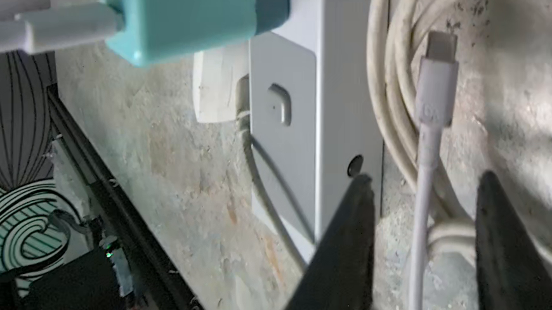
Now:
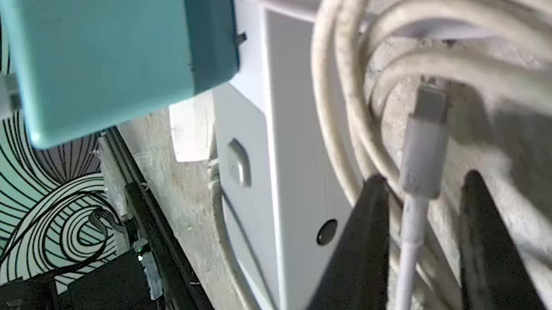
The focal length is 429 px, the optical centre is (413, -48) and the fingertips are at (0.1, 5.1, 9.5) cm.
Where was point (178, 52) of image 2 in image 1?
out of view
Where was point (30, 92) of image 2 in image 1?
[137, 13]
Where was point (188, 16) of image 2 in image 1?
out of view
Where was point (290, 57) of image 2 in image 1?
out of view
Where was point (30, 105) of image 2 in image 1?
[135, 25]
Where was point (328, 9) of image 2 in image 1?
out of view
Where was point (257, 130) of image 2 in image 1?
[304, 69]
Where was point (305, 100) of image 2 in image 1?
[357, 33]
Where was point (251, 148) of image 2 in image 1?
[294, 87]
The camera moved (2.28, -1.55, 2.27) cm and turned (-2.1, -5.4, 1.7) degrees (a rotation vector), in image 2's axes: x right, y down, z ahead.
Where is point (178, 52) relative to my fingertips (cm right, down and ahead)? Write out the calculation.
Same point in image 1: out of view, so can't triangulate
Estimated depth ≈ 10.9 cm
Right of the camera = (x − centre x) × depth ÷ focal length = (178 − 413) × 10.9 ÷ 429 = -6.0 cm
Down from the camera = (y − centre y) × depth ÷ focal length = (52 − (-48)) × 10.9 ÷ 429 = 2.5 cm
Offset = (right, down, depth) − fingertips = (-6.0, 2.5, 10.9) − (0.1, 5.1, 9.5) = (-6.1, -2.6, 1.4) cm
Would the fingertips close on that exact spot? no
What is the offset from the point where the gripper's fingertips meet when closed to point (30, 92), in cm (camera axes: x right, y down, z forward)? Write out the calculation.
Same point in image 1: (137, 13)
Lens distortion: small
Without the rotation = (137, 13) rotated by (2.1, 5.4, -1.7) degrees = (194, 1)
Disparity in x = 194 − 30 = 164 px
Pixels from centre = 194 − 413 = -219 px
Depth = (focal length × move right − pixels from centre × move ahead) ÷ disparity = (429 × 2.28 − (-219) × 2.27) ÷ 164 = (978.12 − (-497.13)) ÷ 164 = 1475.25 ÷ 164 = 9.0 cm
Right of the camera ≈ -8.1 cm
Down from the camera ≈ 2.8 cm
Offset = (right, down, depth) − fingertips = (-8.1, 2.8, 9.0) − (0.1, 5.1, 9.5) = (-8.2, -2.3, -0.5) cm
Would the fingertips close on that exact spot? no
